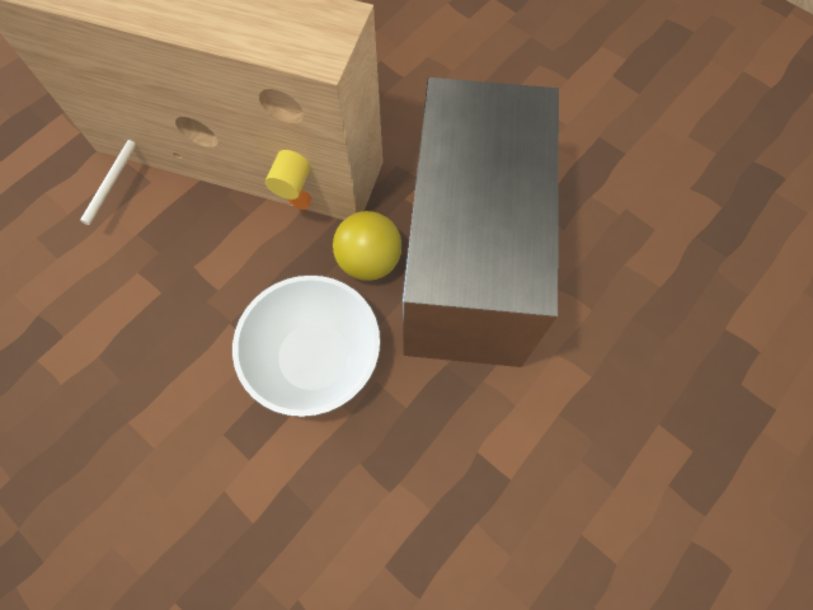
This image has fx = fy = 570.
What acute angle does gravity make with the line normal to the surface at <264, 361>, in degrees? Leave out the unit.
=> 47
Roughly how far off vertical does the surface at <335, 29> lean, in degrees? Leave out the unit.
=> 90
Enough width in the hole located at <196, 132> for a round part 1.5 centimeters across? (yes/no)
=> yes
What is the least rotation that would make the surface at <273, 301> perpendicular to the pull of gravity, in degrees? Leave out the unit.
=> 69
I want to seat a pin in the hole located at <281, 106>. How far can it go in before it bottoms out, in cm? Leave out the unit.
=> 0.7
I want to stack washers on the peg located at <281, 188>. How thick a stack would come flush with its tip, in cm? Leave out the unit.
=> 2.0
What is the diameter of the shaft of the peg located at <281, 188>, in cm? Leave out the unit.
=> 2.0
